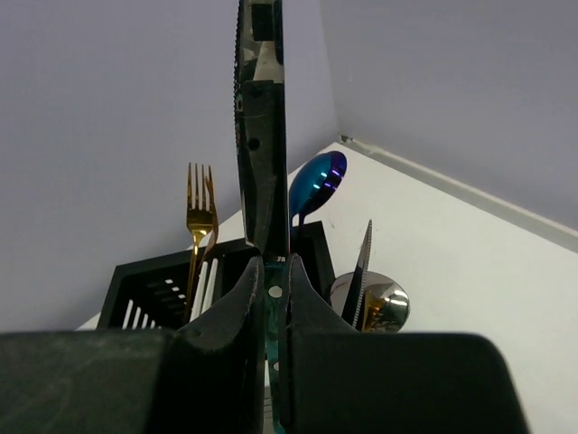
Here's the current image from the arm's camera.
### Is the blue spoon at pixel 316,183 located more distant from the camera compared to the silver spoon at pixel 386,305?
yes

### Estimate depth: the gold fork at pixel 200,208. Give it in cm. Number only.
28.9

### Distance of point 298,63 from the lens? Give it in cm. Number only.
51.3

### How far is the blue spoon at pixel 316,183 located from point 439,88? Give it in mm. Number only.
270

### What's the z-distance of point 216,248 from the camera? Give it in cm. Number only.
29.9

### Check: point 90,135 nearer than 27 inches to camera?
yes

